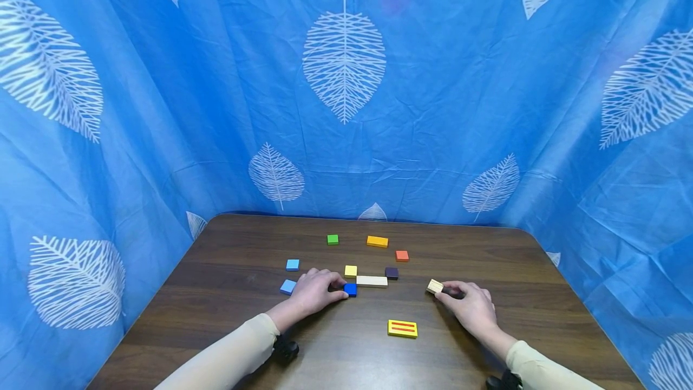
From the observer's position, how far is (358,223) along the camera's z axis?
78.7 cm

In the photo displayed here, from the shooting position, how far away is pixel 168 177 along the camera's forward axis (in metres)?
0.65

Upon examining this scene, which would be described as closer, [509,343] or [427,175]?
[509,343]

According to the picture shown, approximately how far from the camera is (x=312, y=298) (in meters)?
0.50

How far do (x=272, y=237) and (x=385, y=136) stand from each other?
43.9 centimetres

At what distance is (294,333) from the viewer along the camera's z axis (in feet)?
1.72

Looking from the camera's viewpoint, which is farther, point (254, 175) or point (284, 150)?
point (254, 175)

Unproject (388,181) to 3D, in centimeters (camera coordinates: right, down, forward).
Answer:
(12.7, -4.5, 73.2)

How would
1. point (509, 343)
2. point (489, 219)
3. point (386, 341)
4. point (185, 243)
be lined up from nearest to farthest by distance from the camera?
point (509, 343) < point (386, 341) < point (185, 243) < point (489, 219)

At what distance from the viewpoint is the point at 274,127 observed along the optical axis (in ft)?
2.00

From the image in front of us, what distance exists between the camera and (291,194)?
30.26 inches

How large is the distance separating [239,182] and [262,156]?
166mm

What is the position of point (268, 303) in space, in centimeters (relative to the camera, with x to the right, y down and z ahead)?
(-17.3, 27.7, 58.4)

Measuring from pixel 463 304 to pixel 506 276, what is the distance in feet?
0.73

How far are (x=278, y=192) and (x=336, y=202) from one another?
17.7cm

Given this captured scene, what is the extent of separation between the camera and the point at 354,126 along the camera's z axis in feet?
1.98

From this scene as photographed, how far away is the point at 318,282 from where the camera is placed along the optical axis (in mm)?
538

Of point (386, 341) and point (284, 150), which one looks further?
point (284, 150)

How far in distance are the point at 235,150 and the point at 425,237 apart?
0.60 metres

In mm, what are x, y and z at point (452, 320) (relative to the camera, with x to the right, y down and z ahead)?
(235, 301, 549)

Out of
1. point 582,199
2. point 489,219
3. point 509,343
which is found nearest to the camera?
point 509,343

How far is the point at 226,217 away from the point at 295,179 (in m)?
0.26

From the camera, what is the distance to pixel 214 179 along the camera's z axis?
768 mm
